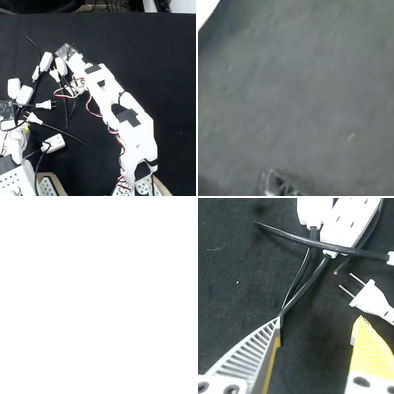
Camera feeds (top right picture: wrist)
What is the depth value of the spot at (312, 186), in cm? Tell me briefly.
I'd estimate 12.6 cm.
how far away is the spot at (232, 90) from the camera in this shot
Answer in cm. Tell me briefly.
About 11.9 cm.
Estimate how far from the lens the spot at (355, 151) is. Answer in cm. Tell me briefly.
13.0 cm, roughly.
